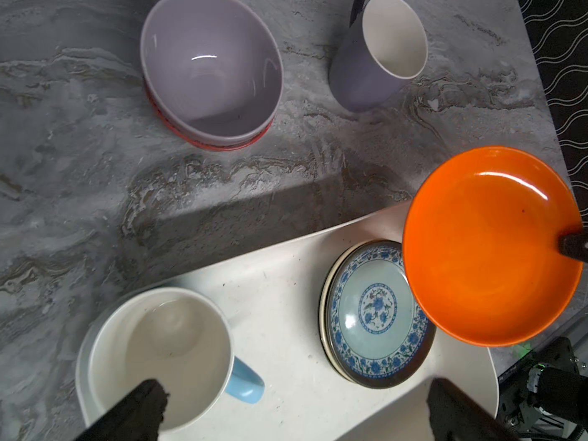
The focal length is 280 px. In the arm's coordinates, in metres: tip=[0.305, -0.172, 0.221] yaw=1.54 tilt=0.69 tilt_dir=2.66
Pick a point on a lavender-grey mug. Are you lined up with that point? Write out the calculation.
Lavender-grey mug: pixel (372, 58)
Going straight down, the gripper lands at: (225, 317)
Gap right in the image ~ 0.129 m
Gap up in the image ~ 0.245 m
Image right, in the arm's axes = (cos(yaw), sin(yaw)) = (cos(1.54), sin(1.54)) = (0.031, 1.000)
Image up, in the arm's axes = (-sin(yaw), cos(yaw)) = (-1.000, 0.031)
Move = gap right * image right + gap up * image up = 0.129 * (0.031, 1.000) + 0.245 * (-1.000, 0.031) = (-0.241, 0.137) m
Goal = tip + move = (0.305, -0.172) + (-0.241, 0.137) = (0.064, -0.035) m
Length of the move = sqrt((-0.241)**2 + 0.137**2) = 0.277 m
Lined up (within 0.02 m)? 0.277 >= 0.02, so no
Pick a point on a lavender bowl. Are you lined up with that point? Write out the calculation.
Lavender bowl: pixel (210, 59)
Going straight down, the gripper lands at: (225, 317)
Gap right in the image ~ -0.026 m
Gap up in the image ~ 0.234 m
Image right, in the arm's axes = (cos(yaw), sin(yaw)) = (cos(1.54), sin(1.54)) = (0.031, 1.000)
Image up, in the arm's axes = (-sin(yaw), cos(yaw)) = (-1.000, 0.031)
Move = gap right * image right + gap up * image up = -0.026 * (0.031, 1.000) + 0.234 * (-1.000, 0.031) = (-0.235, -0.019) m
Goal = tip + move = (0.305, -0.172) + (-0.235, -0.019) = (0.070, -0.191) m
Length of the move = sqrt((-0.235)**2 + (-0.019)**2) = 0.236 m
Lined up (within 0.02 m)? 0.236 >= 0.02, so no
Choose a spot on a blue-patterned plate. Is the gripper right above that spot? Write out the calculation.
Blue-patterned plate: pixel (377, 331)
Going straight down, the gripper lands at: (225, 317)
Gap right in the image ~ 0.168 m
Gap up in the image ~ -0.020 m
Image right, in the arm's axes = (cos(yaw), sin(yaw)) = (cos(1.54), sin(1.54)) = (0.031, 1.000)
Image up, in the arm's axes = (-sin(yaw), cos(yaw)) = (-1.000, 0.031)
Move = gap right * image right + gap up * image up = 0.168 * (0.031, 1.000) + (-0.020) * (-1.000, 0.031) = (0.025, 0.167) m
Goal = tip + move = (0.305, -0.172) + (0.025, 0.167) = (0.330, -0.005) m
Length of the move = sqrt(0.025**2 + 0.167**2) = 0.169 m
Lined up (within 0.02 m)? 0.169 >= 0.02, so no
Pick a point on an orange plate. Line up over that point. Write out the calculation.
Orange plate: pixel (492, 277)
Going straight down, the gripper lands at: (225, 317)
Gap right in the image ~ 0.215 m
Gap up in the image ~ 0.037 m
Image right, in the arm's axes = (cos(yaw), sin(yaw)) = (cos(1.54), sin(1.54)) = (0.031, 1.000)
Image up, in the arm's axes = (-sin(yaw), cos(yaw)) = (-1.000, 0.031)
Move = gap right * image right + gap up * image up = 0.215 * (0.031, 1.000) + 0.037 * (-1.000, 0.031) = (-0.030, 0.216) m
Goal = tip + move = (0.305, -0.172) + (-0.030, 0.216) = (0.275, 0.044) m
Length of the move = sqrt((-0.030)**2 + 0.216**2) = 0.218 m
Already lined up (within 0.02 m)? 0.218 >= 0.02, so no
